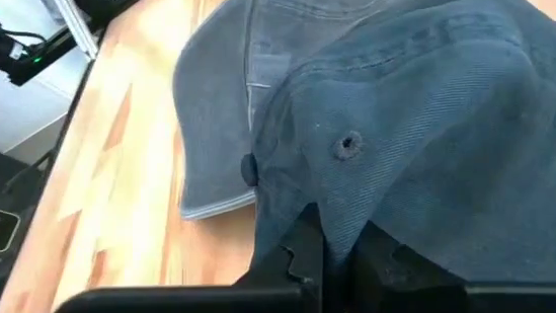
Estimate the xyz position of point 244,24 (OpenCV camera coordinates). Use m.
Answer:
(-0.024, -0.095, 0.239)

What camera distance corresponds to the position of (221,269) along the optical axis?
8.37 inches

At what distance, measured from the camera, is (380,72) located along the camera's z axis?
10.1cm

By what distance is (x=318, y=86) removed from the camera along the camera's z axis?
0.103 metres

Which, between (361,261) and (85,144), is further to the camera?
(85,144)

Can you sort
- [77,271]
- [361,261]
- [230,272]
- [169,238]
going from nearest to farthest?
[361,261], [230,272], [169,238], [77,271]

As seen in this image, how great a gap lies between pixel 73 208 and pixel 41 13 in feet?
10.195

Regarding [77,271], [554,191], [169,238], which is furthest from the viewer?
[77,271]

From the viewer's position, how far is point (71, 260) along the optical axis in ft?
1.006

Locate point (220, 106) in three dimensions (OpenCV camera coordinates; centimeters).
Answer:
(-4.4, -3.9, 25.8)

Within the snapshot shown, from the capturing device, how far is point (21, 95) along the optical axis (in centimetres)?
259.2

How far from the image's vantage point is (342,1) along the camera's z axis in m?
0.241

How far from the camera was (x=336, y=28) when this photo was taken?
0.239 meters

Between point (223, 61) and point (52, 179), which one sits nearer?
point (223, 61)

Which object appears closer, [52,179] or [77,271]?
[77,271]

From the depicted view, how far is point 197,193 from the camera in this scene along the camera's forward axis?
23.7cm

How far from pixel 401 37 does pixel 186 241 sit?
20.1 centimetres

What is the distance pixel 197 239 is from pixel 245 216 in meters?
0.041

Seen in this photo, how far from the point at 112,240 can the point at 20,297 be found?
119 millimetres

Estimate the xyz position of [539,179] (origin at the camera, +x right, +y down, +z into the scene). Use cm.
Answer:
(10.7, 1.0, 12.6)

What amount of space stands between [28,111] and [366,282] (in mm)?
3285

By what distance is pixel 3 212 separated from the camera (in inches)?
14.59

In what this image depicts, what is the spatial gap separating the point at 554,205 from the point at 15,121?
332.4 cm
